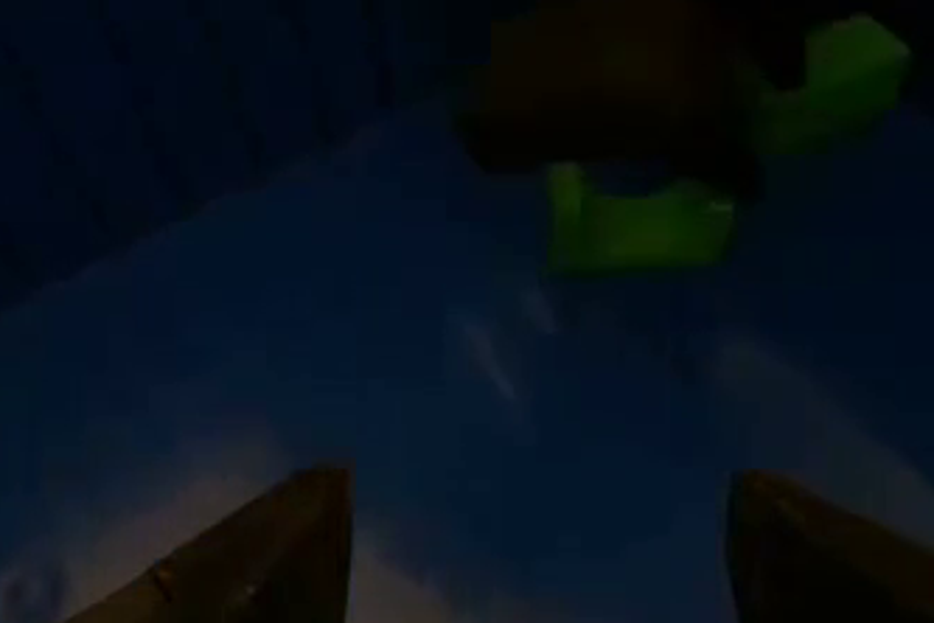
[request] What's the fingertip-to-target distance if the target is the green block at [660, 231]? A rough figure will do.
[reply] 0.23 meters.
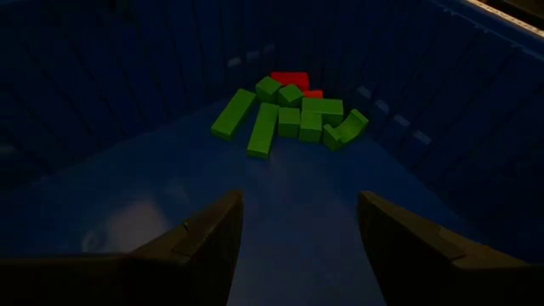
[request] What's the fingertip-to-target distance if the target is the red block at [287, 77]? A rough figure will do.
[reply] 0.37 meters.
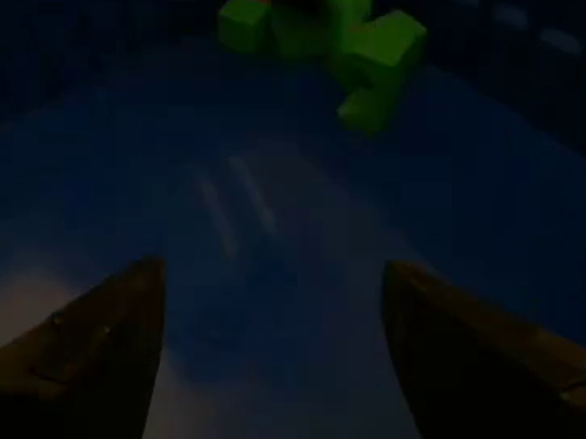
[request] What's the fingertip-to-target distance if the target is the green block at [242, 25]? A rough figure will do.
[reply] 0.30 meters.
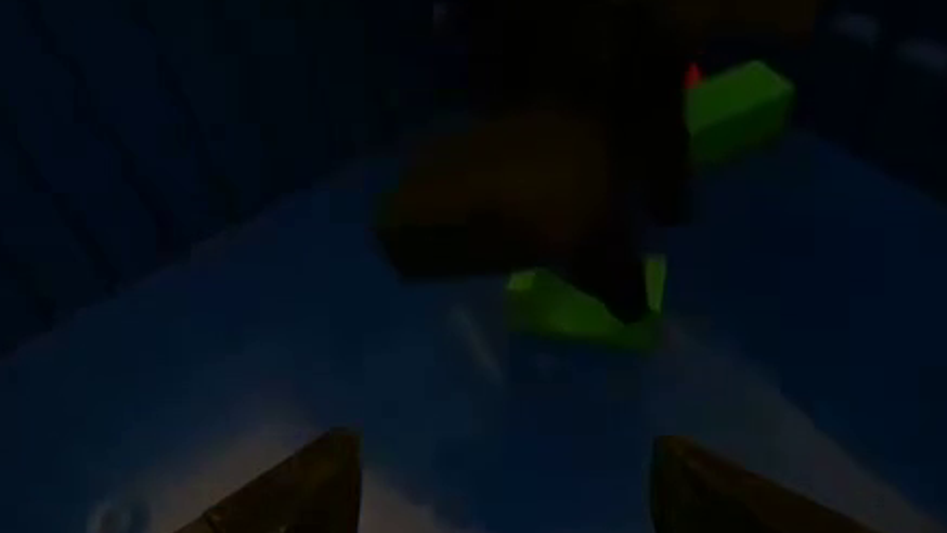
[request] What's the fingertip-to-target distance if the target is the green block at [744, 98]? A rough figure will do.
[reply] 0.30 meters.
